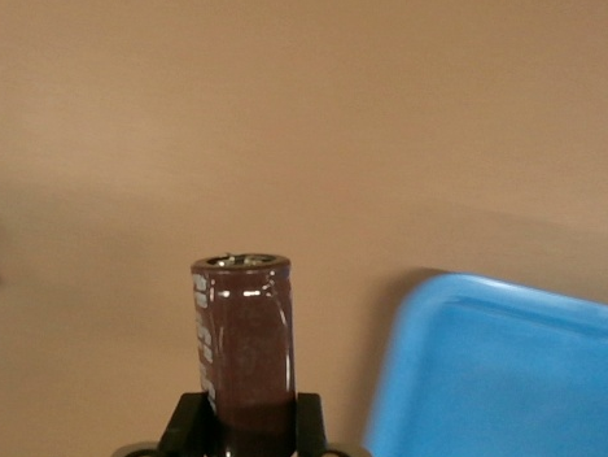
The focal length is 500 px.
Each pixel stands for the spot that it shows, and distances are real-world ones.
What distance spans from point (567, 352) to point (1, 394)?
0.40m

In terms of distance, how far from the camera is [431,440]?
33.7 cm

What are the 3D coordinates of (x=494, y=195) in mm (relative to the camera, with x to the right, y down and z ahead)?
(124, -21, 333)

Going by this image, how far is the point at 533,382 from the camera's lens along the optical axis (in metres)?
0.33

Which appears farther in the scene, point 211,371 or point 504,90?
point 504,90

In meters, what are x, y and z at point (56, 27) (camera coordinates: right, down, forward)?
(-0.172, -0.139, 0.345)

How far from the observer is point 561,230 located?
1.089ft

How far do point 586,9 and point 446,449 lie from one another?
29.8cm

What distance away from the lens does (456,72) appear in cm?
33.3

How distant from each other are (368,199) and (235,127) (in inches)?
4.00

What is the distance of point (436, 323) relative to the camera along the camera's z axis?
33.5 centimetres

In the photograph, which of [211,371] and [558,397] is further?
[558,397]

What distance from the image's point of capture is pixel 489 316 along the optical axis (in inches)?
13.14

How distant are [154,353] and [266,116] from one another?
0.597 feet

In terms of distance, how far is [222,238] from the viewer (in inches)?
13.49

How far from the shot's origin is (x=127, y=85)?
0.34m

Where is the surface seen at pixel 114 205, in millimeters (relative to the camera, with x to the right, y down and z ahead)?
(-132, -16, 346)

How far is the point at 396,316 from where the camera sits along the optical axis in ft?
1.11

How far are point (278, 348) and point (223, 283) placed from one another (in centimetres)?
2.4

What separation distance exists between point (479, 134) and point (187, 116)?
0.19 meters
